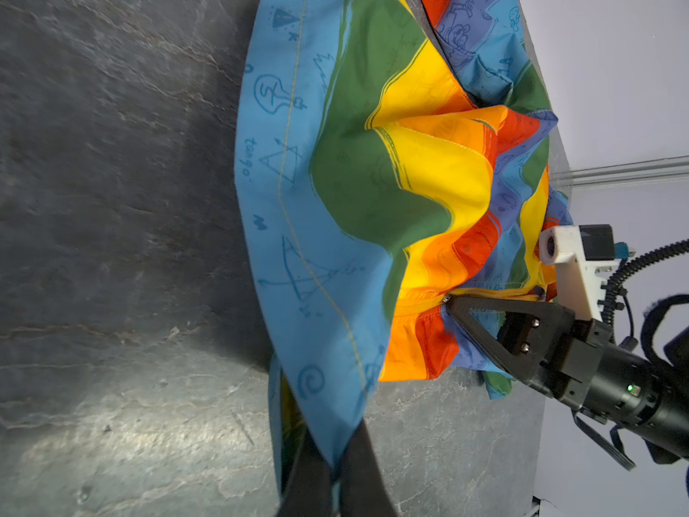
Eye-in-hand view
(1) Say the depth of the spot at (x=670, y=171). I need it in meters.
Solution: 0.686 m.
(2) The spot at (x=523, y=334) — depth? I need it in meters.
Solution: 0.238 m.
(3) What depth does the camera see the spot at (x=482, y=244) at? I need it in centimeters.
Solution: 25.9 cm.
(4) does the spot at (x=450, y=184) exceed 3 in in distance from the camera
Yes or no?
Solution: Yes.
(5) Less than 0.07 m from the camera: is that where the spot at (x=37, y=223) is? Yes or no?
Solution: No.
